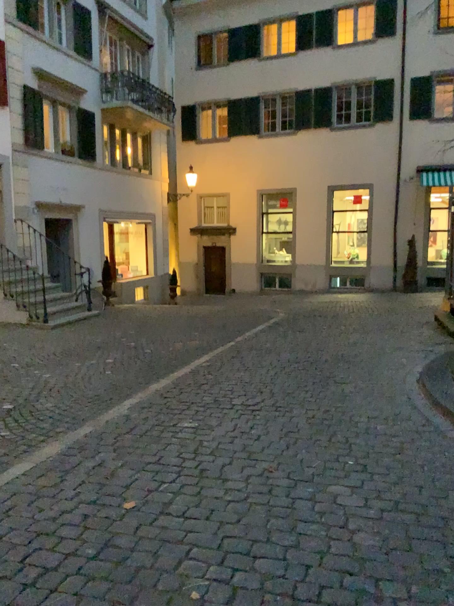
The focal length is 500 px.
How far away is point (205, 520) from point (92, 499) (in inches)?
27.6

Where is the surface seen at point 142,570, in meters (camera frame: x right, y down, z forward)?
(-0.37, 1.22, 2.23)

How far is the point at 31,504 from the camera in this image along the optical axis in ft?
9.24

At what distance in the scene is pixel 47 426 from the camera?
414cm

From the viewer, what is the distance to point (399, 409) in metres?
4.42

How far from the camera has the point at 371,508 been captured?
8.94 feet

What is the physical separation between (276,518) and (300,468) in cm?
66

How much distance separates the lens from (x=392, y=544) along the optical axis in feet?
7.87

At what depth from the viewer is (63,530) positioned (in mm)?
2541

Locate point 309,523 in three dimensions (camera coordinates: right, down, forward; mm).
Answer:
(433, 1171, 2586)

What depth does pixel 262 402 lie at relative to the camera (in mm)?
4750

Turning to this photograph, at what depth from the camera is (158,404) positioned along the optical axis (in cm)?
475

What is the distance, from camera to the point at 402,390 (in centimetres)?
494

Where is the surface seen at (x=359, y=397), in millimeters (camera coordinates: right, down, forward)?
(1275, 968, 4785)

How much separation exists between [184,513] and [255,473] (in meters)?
0.64
